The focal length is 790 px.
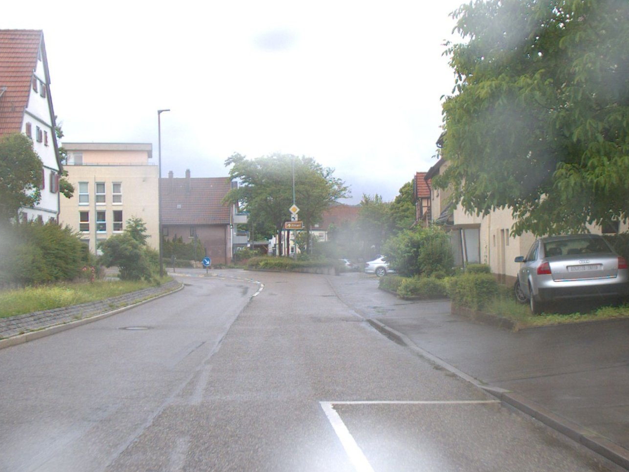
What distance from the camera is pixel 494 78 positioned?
15.4 meters

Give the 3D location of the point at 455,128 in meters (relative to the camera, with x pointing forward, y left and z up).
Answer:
(15.72, -2.79, 2.04)

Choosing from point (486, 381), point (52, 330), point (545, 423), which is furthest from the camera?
point (52, 330)

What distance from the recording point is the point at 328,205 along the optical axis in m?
64.1

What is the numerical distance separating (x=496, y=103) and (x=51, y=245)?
74.4 feet

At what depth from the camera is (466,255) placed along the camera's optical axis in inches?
1328

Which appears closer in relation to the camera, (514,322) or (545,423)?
(545,423)

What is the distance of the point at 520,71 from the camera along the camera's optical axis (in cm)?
1765

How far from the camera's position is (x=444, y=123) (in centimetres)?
1581

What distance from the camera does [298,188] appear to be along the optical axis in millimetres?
60230

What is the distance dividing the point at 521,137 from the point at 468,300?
12.6ft

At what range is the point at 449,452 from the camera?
6347 mm

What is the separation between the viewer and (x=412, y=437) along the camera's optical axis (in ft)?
22.3

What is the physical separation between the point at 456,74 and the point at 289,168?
47853mm

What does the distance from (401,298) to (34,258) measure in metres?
13.9

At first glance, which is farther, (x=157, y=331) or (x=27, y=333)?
(x=157, y=331)

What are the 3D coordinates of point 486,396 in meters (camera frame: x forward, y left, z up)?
(8.86, -1.94, -1.72)

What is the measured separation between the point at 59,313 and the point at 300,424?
1104 cm

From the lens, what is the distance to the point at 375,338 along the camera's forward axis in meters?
15.2

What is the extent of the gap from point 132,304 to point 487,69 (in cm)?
1347

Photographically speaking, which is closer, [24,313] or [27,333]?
[27,333]

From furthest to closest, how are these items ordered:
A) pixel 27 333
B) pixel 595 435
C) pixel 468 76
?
pixel 468 76 → pixel 27 333 → pixel 595 435

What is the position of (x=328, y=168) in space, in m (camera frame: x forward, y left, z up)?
(61.48, -1.11, 4.99)
